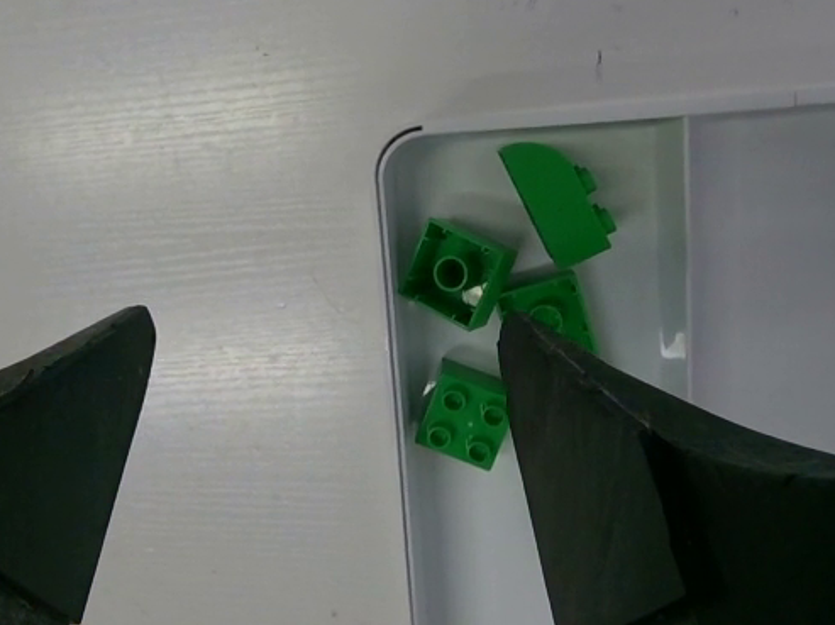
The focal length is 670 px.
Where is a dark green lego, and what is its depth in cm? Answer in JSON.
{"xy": [459, 270], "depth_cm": 25.3}
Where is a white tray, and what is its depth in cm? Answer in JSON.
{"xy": [730, 295], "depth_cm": 25.2}
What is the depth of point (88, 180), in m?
0.29
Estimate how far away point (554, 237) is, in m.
0.23
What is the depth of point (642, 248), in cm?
25.6
